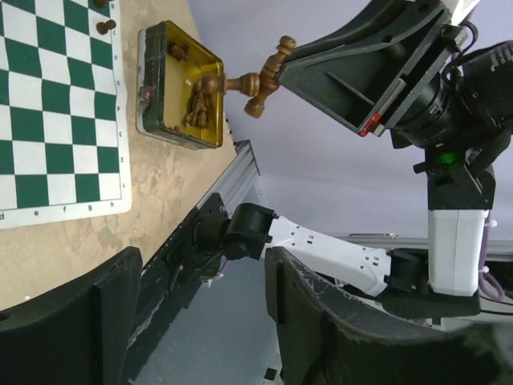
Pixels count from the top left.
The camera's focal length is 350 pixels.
Q1. In the direction the gripper is pointing, how far off is the board at pixel (x=4, y=138)?
A. 99 mm
B. 208 mm
C. 144 mm
A1. B

Q2. gripper to the board at pixel (x=4, y=138): go left or go right?
A. left
B. right
A2. A

